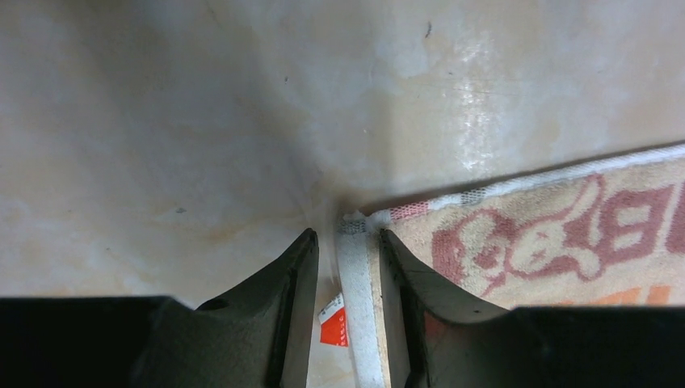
The estimated width of the orange tag near (331, 315) is 0.5 inches.
The camera depth at the orange tag near (331, 315) is 6.7 inches.
The distance between the camera and the soft printed towel near (565, 236) comes out to 6.7 inches.
The estimated distance from the soft printed towel near (565, 236) to the orange tag near (331, 315) is 4.8 inches.
